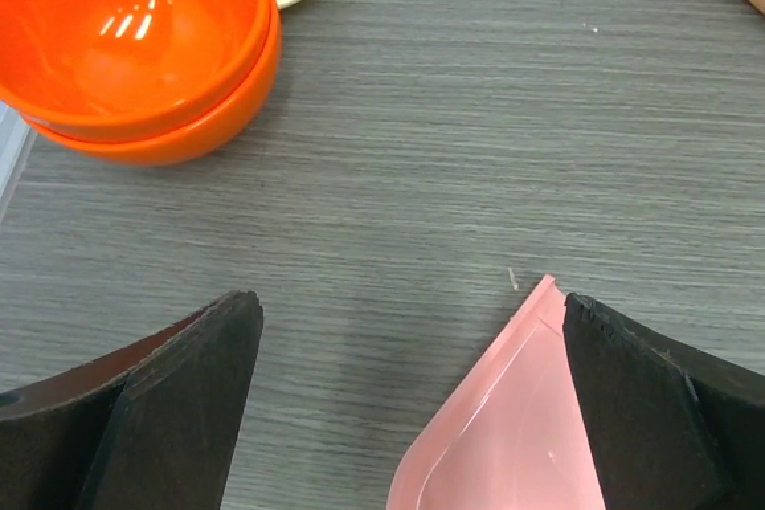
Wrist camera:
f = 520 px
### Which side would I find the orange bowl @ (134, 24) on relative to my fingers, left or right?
left

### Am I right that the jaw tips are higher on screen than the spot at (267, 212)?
no

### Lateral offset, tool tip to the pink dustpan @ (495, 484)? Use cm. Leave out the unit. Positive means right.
3.0

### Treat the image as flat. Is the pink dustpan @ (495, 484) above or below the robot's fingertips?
below

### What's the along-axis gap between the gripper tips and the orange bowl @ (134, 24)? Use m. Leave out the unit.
0.140

